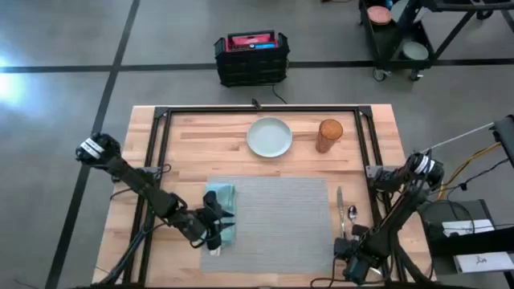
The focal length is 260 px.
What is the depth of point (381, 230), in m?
0.684
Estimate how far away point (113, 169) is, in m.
0.661
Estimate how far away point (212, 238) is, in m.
0.788
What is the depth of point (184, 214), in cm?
75.1
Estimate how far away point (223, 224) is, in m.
0.845
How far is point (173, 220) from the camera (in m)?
0.738
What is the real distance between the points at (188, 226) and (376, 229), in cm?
51.8
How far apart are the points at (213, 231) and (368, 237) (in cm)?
46.4
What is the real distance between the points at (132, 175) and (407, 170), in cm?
72.7
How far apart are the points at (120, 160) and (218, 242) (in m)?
0.366
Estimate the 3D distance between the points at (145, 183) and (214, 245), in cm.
27.6
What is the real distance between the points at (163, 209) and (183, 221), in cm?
8.2
